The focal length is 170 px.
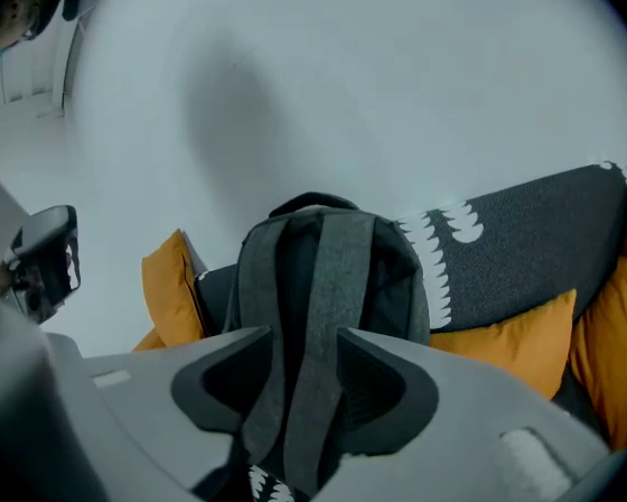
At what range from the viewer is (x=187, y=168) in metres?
0.320

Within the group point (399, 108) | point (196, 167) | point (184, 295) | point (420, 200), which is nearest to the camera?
point (399, 108)

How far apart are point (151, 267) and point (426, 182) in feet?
2.714

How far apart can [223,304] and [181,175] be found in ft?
1.244

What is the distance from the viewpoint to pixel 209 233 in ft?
1.328

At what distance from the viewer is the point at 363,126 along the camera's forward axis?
210 mm

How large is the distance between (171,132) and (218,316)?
0.530 metres

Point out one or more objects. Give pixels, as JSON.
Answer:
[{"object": "grey straps", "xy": [316, 358]}, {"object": "backpack", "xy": [321, 290]}]

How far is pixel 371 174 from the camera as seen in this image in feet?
0.800

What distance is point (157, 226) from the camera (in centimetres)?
45.0

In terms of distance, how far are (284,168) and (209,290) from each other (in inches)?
17.18

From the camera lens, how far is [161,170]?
336 mm

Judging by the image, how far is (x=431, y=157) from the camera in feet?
0.672

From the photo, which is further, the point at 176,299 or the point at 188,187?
the point at 176,299

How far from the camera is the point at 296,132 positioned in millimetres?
239

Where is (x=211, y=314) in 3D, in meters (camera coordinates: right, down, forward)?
(-0.333, 0.209, 0.483)

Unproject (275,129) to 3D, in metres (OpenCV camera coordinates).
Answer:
(-0.061, -0.203, 0.243)

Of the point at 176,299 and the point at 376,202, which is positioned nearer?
the point at 376,202
